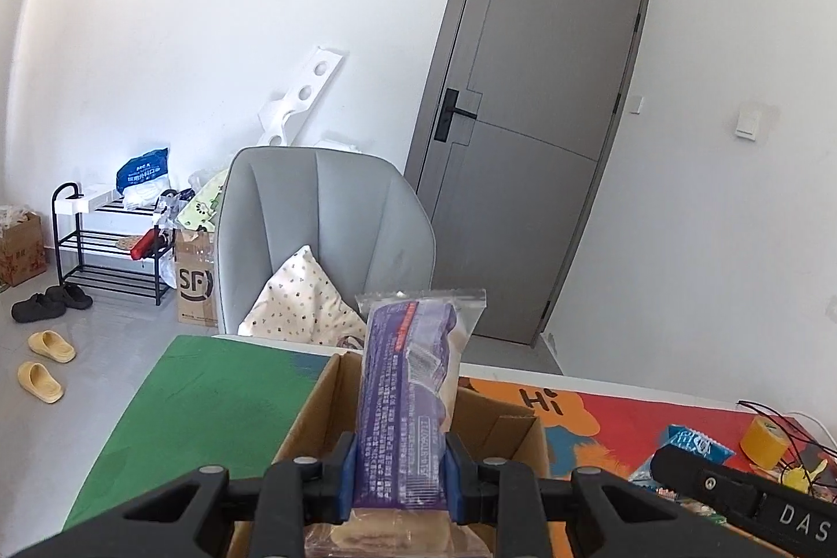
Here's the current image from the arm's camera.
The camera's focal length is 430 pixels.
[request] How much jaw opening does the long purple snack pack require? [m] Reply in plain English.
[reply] In reality, the long purple snack pack is 0.029 meters wide.
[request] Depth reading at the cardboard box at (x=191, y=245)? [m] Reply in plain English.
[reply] Measured from the camera, the cardboard box at (x=191, y=245) is 1.446 meters away.
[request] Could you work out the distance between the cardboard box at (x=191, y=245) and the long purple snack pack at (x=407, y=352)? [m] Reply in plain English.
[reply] Between the cardboard box at (x=191, y=245) and the long purple snack pack at (x=407, y=352), the distance is 1.550 meters.
